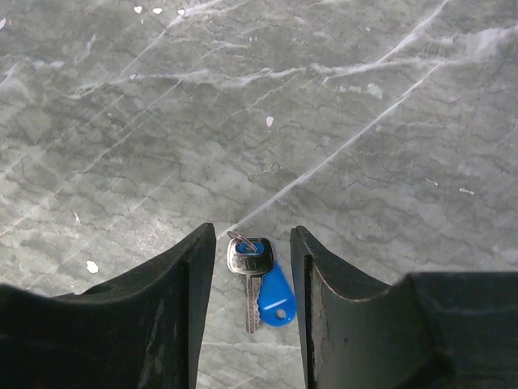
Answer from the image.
What left-right shift would put the TCP in line with the small metal key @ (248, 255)? Answer in a sentence. Laterally, the small metal key lies away from the gripper tips by 0.5 cm to the left.
What left-right shift would put the TCP in line with the blue tag @ (276, 301)? Answer in a sentence. Laterally, the blue tag @ (276, 301) lies away from the gripper tips by 0.9 cm to the right.
